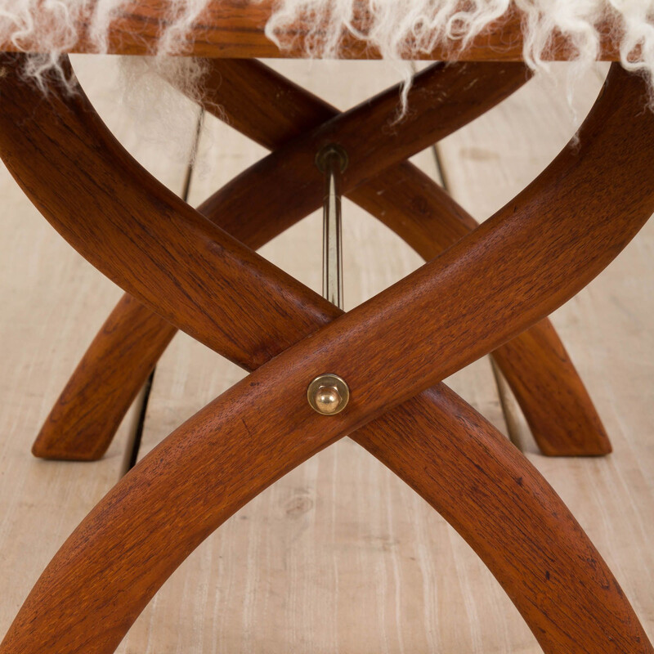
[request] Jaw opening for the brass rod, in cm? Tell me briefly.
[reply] Somewhere near 1.3cm.
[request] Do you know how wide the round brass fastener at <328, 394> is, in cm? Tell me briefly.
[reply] Around 2.6cm, I'd say.
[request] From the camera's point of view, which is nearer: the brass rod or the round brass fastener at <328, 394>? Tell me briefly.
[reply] That's the round brass fastener.
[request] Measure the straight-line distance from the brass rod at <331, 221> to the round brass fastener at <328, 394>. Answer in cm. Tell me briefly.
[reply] I'd say 24.3cm.
